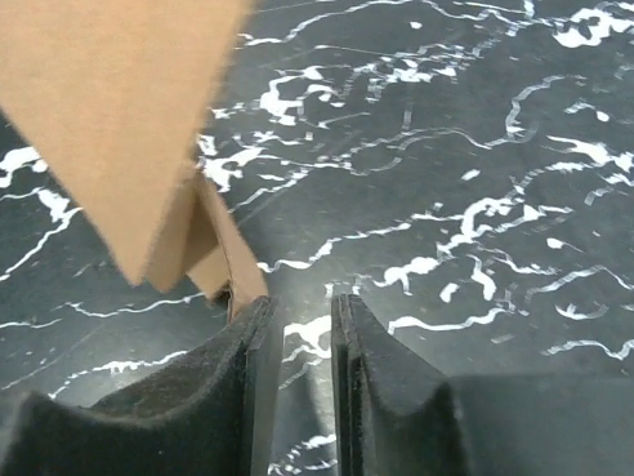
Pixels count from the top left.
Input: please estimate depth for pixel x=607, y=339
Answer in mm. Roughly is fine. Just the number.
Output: 262
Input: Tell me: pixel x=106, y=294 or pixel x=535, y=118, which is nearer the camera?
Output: pixel x=106, y=294
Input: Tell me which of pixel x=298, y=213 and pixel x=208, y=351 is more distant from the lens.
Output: pixel x=298, y=213
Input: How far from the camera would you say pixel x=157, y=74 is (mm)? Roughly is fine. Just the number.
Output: 88
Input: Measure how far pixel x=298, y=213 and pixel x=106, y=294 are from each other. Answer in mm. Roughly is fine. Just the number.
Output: 105
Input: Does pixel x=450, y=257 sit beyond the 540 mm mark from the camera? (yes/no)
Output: No
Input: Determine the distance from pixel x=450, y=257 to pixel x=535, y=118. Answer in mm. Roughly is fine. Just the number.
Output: 104
